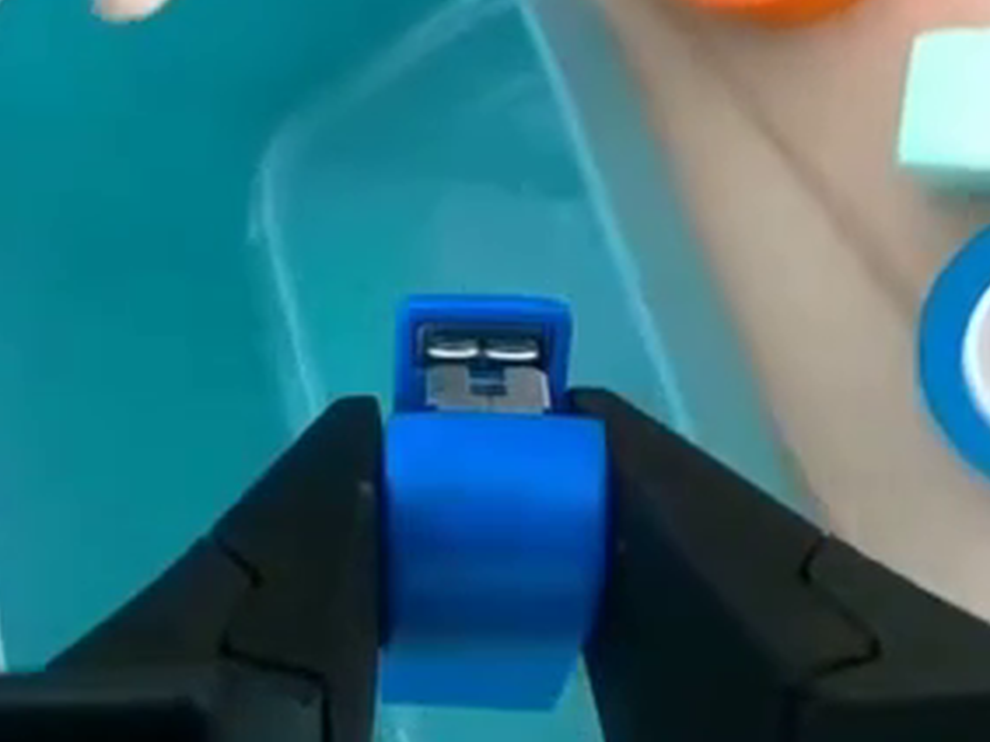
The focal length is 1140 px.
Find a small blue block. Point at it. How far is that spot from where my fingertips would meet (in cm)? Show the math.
Where the fingertips would meet: at (470, 441), depth ≈ 10.9 cm
Small blue block: at (477, 498), depth ≈ 8.6 cm
Forward = object depth − fingertip depth = 8.6 − 10.9 = -2.3 cm
Right of the fingertips ≈ -0.2 cm
Down from the fingertips ≈ 0.0 cm
Total distance = √(forward² + right² + down²) = √((-2.3)² + (-0.2)² + 0.0²) = 2.3 cm
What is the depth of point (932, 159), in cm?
23.0
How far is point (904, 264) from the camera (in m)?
0.27
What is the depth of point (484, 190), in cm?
34.0
